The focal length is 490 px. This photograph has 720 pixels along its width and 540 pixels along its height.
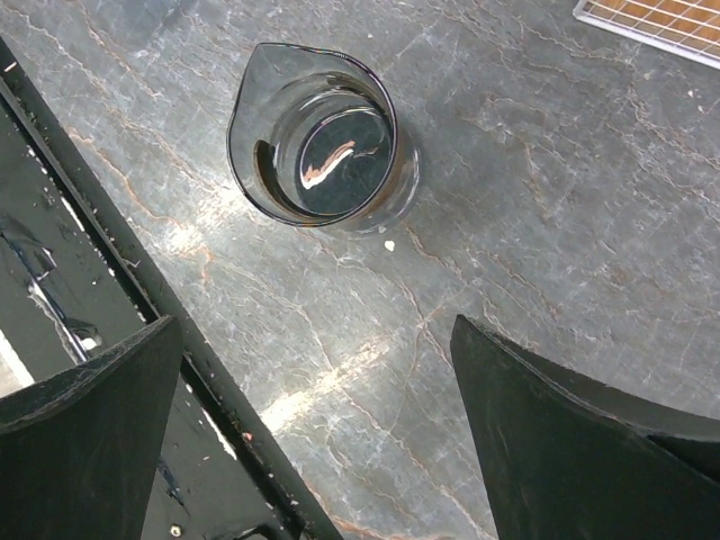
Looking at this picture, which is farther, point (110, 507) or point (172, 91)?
point (172, 91)

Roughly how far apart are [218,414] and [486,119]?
280 mm

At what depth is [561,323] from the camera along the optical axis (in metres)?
0.316

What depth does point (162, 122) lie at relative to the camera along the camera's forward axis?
34.0 cm

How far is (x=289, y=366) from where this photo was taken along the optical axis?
344mm

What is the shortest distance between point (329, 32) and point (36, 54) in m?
0.229

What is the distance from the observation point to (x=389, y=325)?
0.331 metres

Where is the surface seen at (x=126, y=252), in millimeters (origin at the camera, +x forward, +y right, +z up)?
(358, -179, 13)

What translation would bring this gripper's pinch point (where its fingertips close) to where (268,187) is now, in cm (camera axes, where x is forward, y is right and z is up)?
(7.8, -3.0, 5.7)

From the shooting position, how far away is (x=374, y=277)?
1.082 feet

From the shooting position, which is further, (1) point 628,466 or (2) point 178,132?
(2) point 178,132

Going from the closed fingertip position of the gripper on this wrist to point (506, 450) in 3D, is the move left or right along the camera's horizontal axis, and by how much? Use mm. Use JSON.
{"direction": "right", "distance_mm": 46}

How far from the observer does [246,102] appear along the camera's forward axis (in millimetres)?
205

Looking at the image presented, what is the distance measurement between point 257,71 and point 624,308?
257 millimetres

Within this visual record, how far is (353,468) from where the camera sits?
34.5 cm

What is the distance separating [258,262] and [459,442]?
0.185 meters

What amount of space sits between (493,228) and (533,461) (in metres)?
0.234

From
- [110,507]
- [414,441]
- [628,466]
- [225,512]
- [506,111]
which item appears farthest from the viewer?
[225,512]

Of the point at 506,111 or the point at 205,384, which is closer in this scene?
the point at 506,111

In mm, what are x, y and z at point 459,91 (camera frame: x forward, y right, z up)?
(311, 62, 113)

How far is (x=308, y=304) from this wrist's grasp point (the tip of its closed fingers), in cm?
19.1

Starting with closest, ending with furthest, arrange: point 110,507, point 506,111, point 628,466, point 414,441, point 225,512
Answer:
point 628,466, point 110,507, point 506,111, point 414,441, point 225,512

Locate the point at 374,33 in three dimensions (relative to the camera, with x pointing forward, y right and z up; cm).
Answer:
(31.4, 0.9, 15.3)

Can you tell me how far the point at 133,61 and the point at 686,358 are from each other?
418mm

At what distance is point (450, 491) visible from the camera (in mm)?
337

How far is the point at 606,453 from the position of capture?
73 mm

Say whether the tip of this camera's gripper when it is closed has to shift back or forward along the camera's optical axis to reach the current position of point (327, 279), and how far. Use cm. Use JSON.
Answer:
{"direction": "forward", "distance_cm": 18.6}
